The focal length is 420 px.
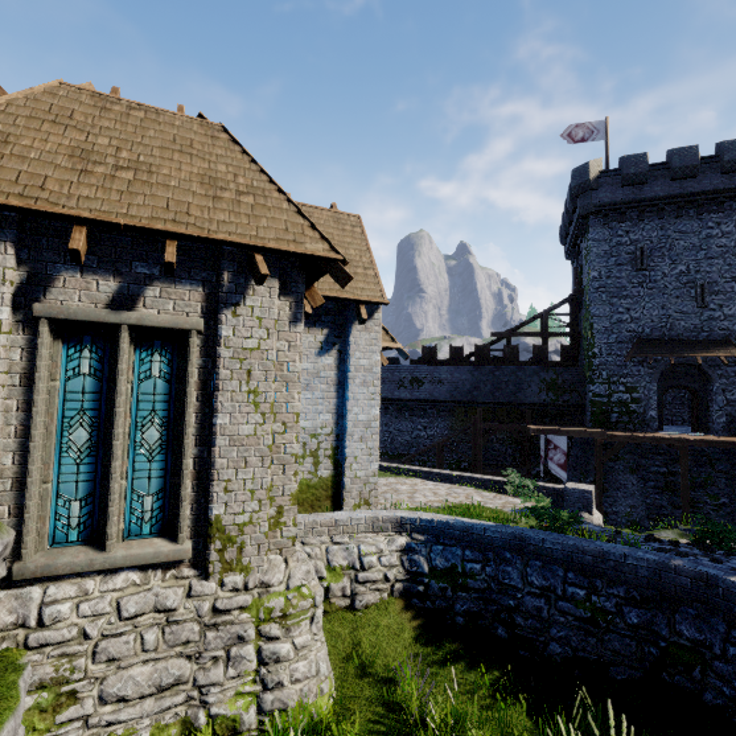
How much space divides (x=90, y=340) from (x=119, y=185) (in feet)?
8.31

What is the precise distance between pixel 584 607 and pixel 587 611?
70mm

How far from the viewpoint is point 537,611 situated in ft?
27.2

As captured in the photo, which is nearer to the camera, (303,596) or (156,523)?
(156,523)

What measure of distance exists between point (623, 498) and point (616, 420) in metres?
4.64

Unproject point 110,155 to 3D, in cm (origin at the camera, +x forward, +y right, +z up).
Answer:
(710, -442, 364)

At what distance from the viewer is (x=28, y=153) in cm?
637

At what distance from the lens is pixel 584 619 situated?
25.9 feet

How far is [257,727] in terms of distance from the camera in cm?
677

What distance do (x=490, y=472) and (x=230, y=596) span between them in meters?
23.2

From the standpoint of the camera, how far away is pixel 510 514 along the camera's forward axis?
11779mm

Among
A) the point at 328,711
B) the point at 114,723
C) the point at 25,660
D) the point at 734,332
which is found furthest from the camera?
the point at 734,332

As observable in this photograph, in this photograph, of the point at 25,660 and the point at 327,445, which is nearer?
the point at 25,660

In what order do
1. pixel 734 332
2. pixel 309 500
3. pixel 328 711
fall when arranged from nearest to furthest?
pixel 328 711, pixel 309 500, pixel 734 332

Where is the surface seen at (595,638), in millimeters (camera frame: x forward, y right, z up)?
(7807, 4108, -4911)

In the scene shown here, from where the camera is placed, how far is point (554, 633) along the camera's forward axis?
26.4 feet

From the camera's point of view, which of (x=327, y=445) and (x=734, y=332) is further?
(x=734, y=332)

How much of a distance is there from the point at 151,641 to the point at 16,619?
5.88 feet

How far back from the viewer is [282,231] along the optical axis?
7612 mm

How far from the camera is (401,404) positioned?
32775mm

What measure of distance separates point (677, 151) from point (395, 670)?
3135 cm

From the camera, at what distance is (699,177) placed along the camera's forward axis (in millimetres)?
25504

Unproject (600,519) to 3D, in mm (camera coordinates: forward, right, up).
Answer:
(16069, 8678, -5684)
